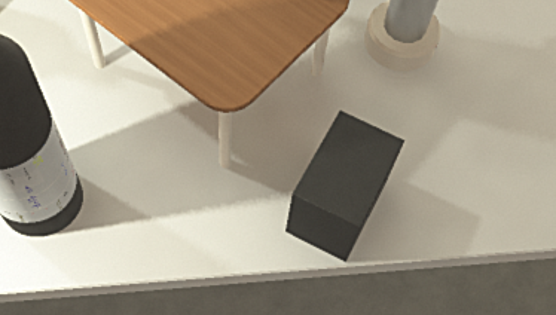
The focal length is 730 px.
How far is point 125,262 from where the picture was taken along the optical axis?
2.452 feet

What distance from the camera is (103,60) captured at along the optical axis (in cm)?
84.7

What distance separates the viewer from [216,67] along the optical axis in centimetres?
69.2

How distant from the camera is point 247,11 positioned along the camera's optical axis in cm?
72.6

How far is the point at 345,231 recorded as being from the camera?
698 mm

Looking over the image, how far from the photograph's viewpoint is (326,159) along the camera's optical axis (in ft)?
2.32

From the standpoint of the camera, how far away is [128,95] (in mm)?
842

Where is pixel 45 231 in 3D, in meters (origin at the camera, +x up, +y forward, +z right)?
(-0.076, 0.744, -0.240)

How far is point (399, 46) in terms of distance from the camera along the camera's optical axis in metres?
0.85

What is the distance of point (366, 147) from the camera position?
715mm
